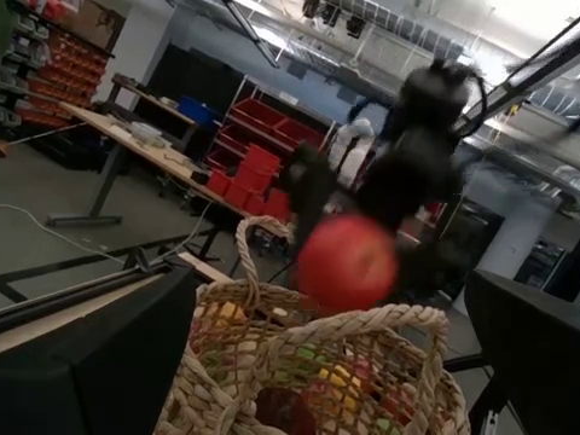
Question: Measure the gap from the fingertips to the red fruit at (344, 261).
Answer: That's about 16.2 centimetres.

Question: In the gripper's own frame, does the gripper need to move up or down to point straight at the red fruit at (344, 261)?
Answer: Move down.

